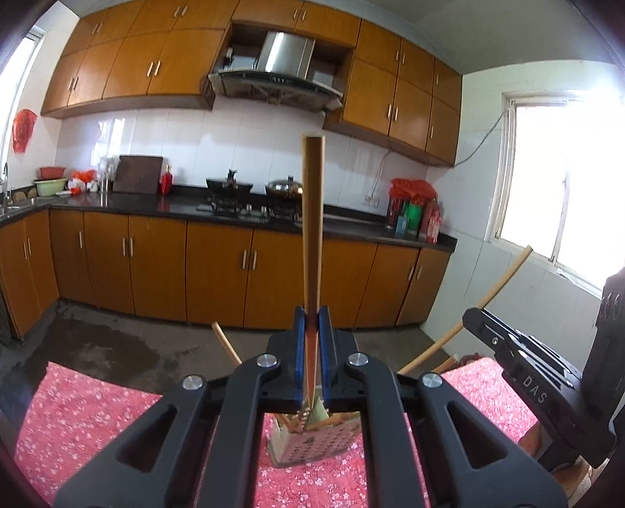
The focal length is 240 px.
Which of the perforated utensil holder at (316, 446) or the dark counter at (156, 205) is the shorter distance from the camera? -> perforated utensil holder
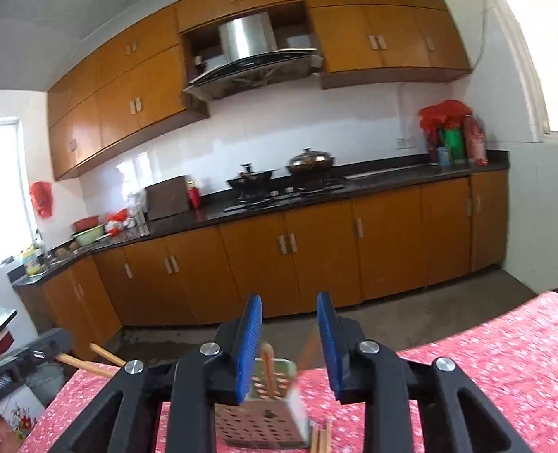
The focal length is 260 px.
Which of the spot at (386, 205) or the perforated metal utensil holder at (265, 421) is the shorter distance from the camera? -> perforated metal utensil holder at (265, 421)
